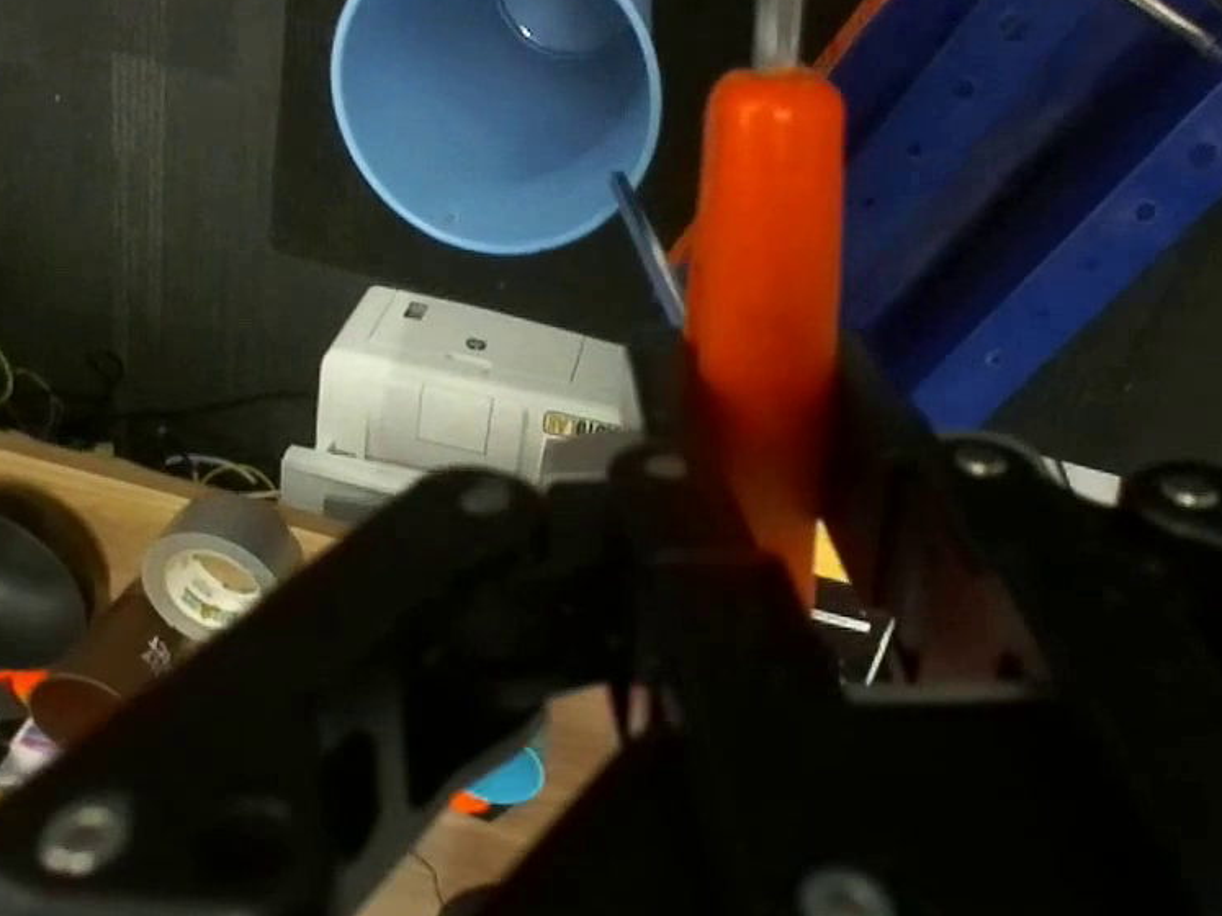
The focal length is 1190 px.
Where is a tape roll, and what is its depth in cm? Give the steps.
Location: (221, 558)
Edges: (155, 610), (275, 509)
Apparent size = sqrt((275 - 155)^2 + (610 - 509)^2) = 157 px
Physical size: about 12.5 cm
Distance from the camera = focal length * physical size / apparent size = 1190 * 12.5 / 157 = 94.7 cm
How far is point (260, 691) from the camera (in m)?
0.098
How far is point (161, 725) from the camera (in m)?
0.094
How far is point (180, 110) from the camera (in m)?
1.559
